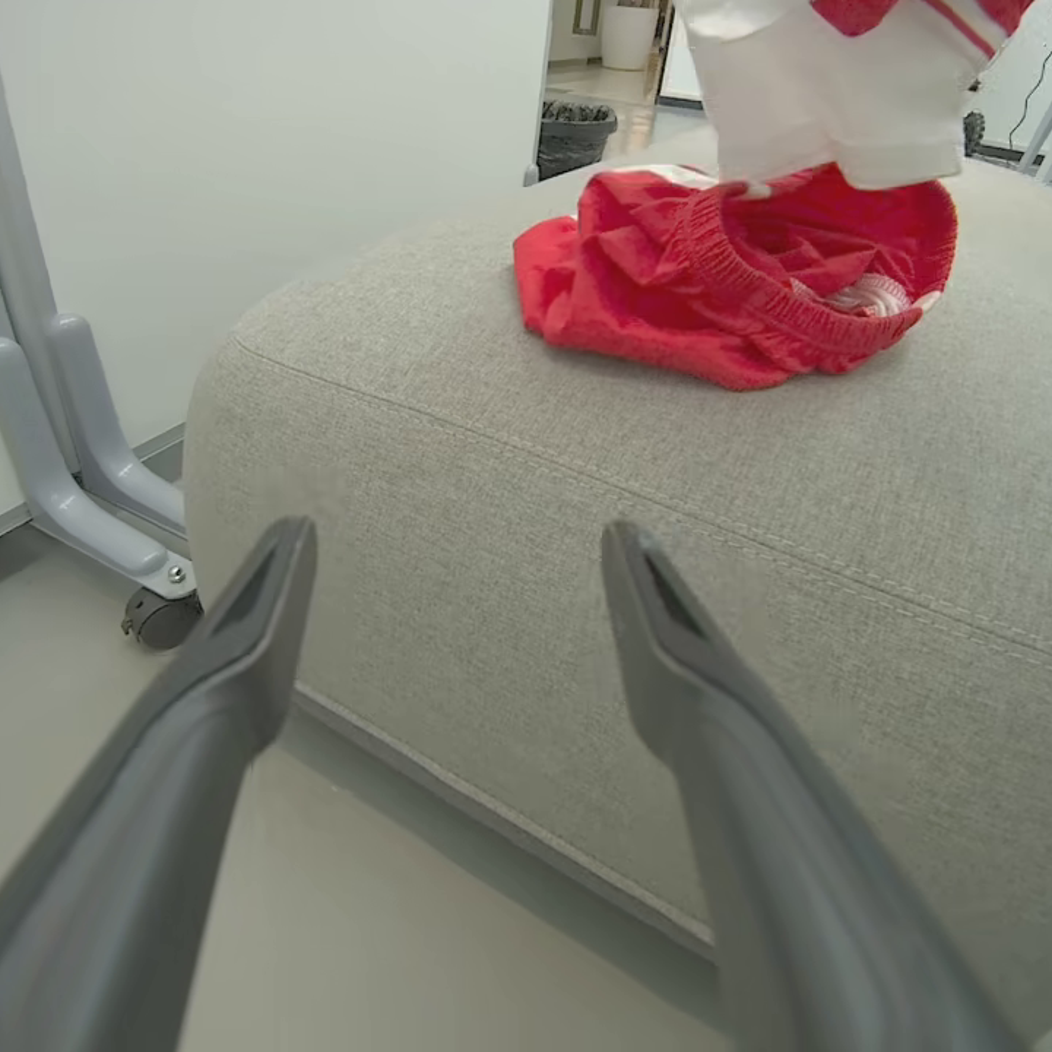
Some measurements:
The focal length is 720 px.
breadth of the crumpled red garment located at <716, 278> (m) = 0.09
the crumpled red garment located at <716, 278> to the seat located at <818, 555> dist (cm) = 12
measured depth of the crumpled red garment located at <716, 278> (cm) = 30
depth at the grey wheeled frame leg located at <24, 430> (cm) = 63
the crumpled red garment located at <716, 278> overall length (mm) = 214
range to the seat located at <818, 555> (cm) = 28
